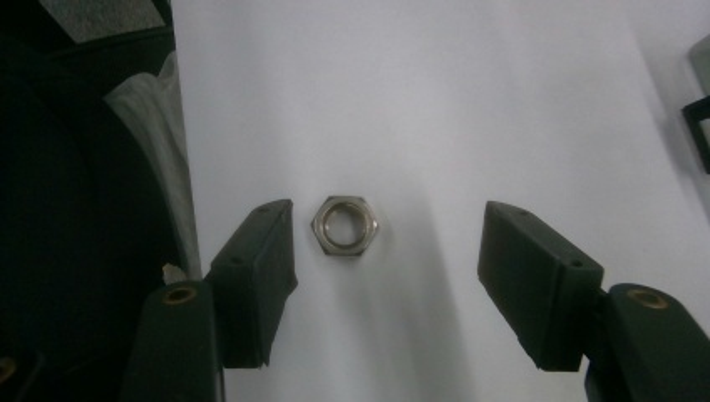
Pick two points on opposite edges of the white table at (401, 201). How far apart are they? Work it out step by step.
Actual size ≈ 18.8 cm
Edge pixels: (195, 201), (699, 201)
Size in the image = 699 - 195 = 504 px
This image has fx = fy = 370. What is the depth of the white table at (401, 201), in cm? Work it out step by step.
Depth = focal length * actual size / size in the image = 370 * 18.8 / 504 = 13.8 cm
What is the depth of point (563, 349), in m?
0.070
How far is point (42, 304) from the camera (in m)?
0.140
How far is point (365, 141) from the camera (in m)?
0.140
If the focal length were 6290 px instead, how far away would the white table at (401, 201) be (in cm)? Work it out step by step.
Depth = focal length * actual size / size in the image = 6290 * 18.8 / 504 = 234.6 cm
